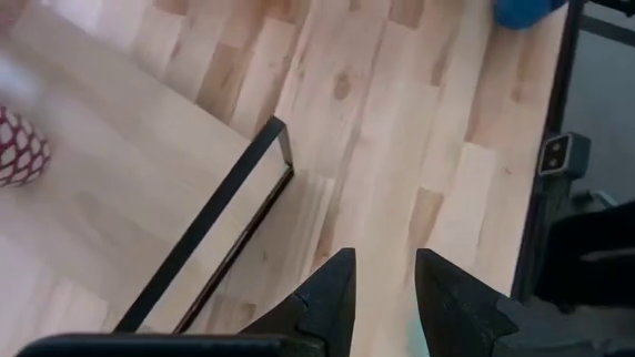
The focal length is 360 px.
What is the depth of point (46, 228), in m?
0.327
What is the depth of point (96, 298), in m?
0.366
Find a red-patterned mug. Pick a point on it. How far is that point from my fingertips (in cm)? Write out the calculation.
Where the fingertips would meet: pixel (391, 265), depth ≈ 11.0 cm
Red-patterned mug: pixel (26, 154), depth ≈ 30.5 cm
Ahead = object depth - fingertip depth = 30.5 - 11.0 = 19.5 cm
Right of the fingertips ≈ -29.4 cm
Down from the fingertips ≈ -6.0 cm
Straight-line distance = sqrt(ahead^2 + right^2 + down^2) = sqrt(19.5^2 + (-29.4)^2 + (-6.0)^2) = 35.8 cm
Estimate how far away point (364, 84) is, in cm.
42.4
